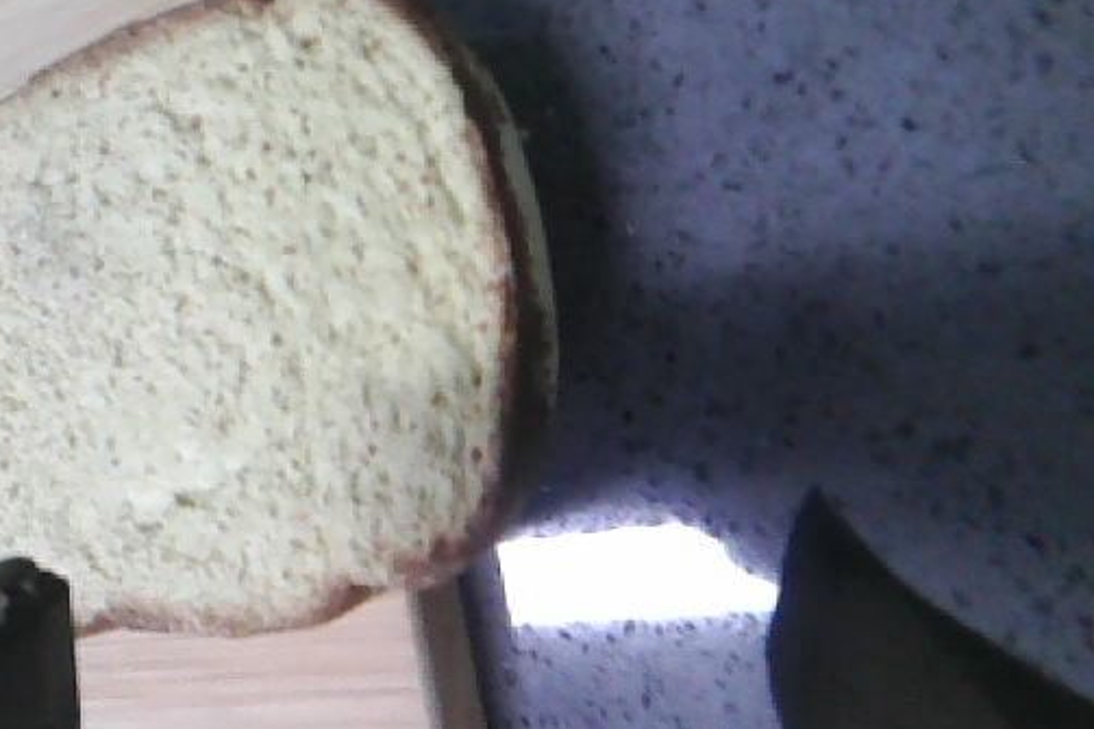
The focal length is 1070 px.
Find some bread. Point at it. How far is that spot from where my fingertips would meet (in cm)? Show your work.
Where the fingertips would meet: at (421, 628), depth ≈ 11.7 cm
Bread: at (233, 281), depth ≈ 18.7 cm
Forward = object depth - fingertip depth = 18.7 - 11.7 = 7.0 cm
Right of the fingertips ≈ -3.1 cm
Down from the fingertips ≈ -4.1 cm
Distance = sqrt(forward^2 + right^2 + down^2) = sqrt(7.0^2 + (-3.1)^2 + (-4.1)^2) = 8.7 cm
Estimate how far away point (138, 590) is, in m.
0.202
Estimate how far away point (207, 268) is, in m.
0.190
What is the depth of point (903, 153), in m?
0.162
